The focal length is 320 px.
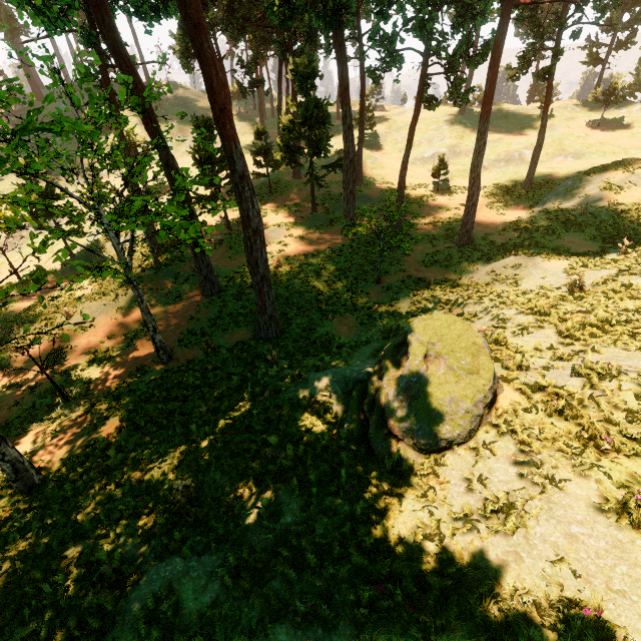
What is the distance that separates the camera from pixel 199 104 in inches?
2589

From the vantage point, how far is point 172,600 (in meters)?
5.73

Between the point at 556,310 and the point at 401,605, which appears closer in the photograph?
the point at 401,605

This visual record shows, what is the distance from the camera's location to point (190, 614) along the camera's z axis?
5.47 metres

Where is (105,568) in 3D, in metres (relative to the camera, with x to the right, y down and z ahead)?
(-4.62, 5.33, 6.89)

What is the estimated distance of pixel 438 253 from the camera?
22234 millimetres

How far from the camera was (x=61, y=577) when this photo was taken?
7.02 metres

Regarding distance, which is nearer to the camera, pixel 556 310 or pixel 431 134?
pixel 556 310

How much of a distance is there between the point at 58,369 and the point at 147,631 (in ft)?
50.9

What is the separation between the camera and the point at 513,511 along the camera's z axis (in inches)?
209

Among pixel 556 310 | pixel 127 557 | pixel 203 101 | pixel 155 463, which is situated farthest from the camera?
pixel 203 101

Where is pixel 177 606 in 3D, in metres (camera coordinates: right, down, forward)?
(-2.57, 5.15, 5.77)

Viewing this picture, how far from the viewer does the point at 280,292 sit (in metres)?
20.0

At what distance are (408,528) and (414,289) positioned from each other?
13537 mm

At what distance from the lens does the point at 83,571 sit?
7.20 meters

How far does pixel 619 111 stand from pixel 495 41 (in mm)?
43969

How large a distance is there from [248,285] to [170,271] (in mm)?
6225

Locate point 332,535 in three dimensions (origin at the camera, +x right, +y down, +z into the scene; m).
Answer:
(0.21, 3.88, 5.79)

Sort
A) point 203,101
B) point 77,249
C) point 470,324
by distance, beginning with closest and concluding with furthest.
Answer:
point 470,324 → point 77,249 → point 203,101

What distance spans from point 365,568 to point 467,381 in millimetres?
4236

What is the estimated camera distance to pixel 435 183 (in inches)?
1384

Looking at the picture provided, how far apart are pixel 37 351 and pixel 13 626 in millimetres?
15798

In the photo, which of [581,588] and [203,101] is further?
[203,101]
